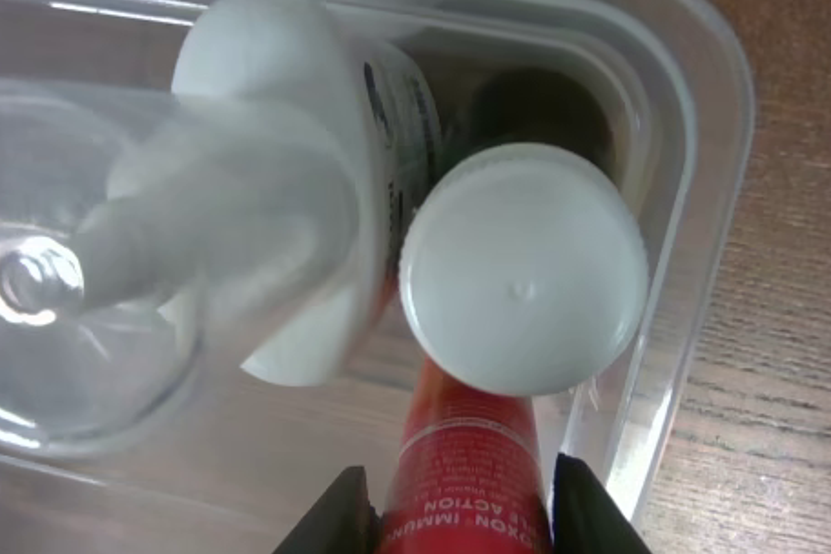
The white cap: how wide? [cm] Tell me briefly. A gripper closing on the white cap needs an opening of about 3.1 centimeters.
What's the z-distance of the white bottle @ (x=270, y=50) from the camera? [cm] Tell me briefly. The white bottle @ (x=270, y=50) is at a depth of 8.2 centimeters.
